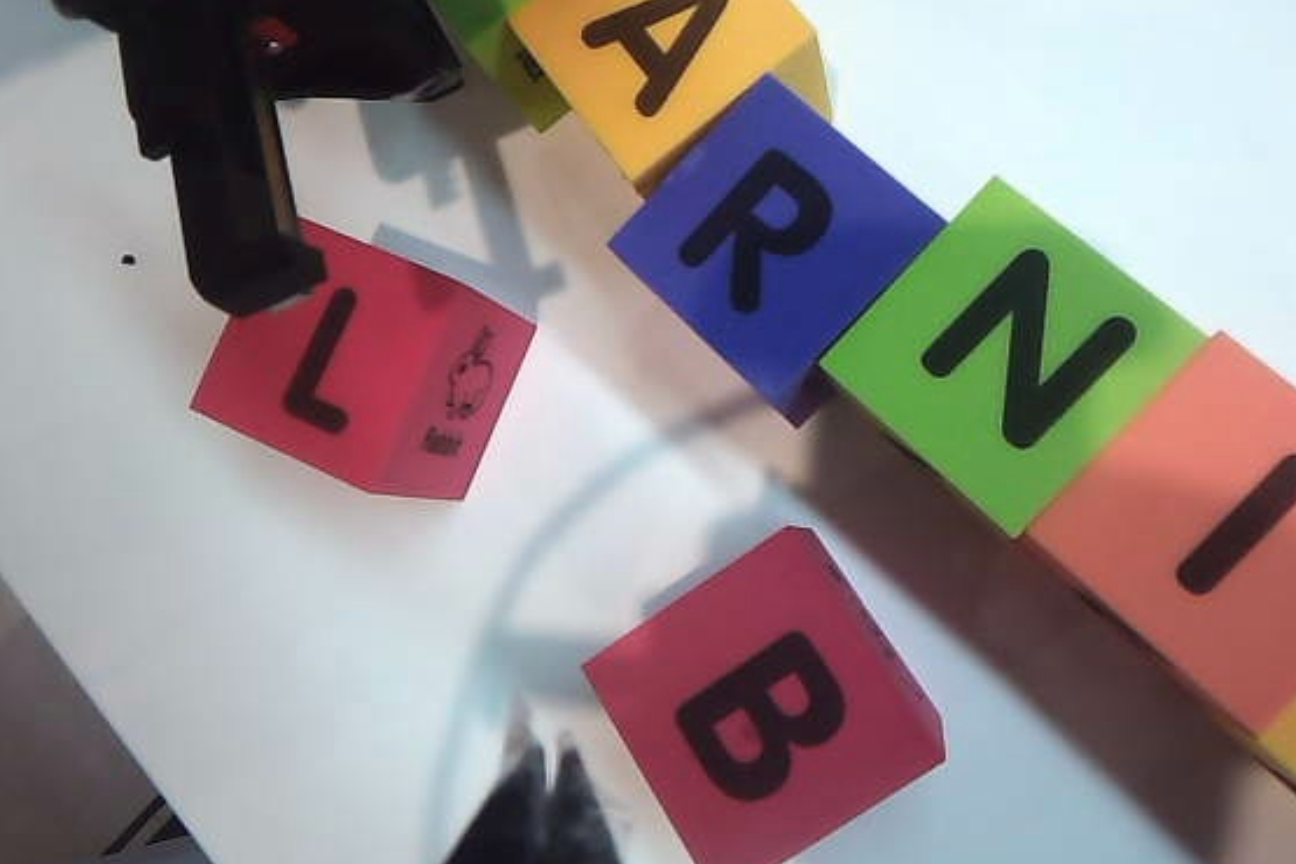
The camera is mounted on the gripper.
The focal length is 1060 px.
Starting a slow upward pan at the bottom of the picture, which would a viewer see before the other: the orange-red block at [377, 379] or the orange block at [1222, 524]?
the orange block
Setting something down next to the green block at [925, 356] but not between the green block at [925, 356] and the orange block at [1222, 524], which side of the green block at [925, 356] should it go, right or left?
left
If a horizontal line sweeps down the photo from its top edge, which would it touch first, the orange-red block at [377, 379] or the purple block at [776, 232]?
the purple block
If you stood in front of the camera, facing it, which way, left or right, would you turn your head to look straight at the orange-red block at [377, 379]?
right
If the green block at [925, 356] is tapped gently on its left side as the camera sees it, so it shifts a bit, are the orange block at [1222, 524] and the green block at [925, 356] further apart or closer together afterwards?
closer together
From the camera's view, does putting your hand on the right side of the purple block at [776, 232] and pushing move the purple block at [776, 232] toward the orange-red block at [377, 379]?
yes
